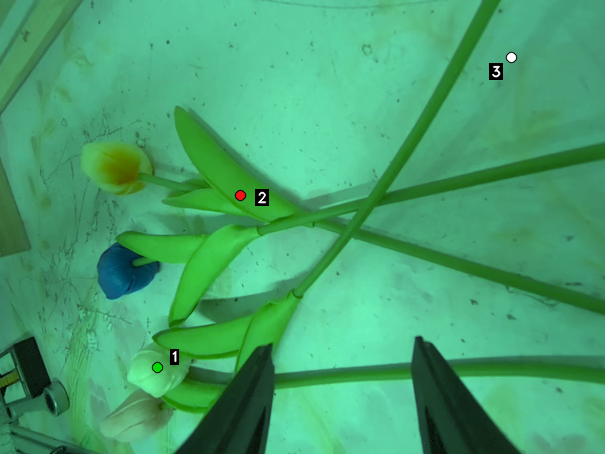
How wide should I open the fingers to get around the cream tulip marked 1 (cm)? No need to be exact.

4 centimeters, roughly.

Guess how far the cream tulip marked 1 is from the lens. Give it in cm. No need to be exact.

It's 20 centimeters away.

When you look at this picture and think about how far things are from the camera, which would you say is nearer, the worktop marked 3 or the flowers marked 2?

The worktop is closest.

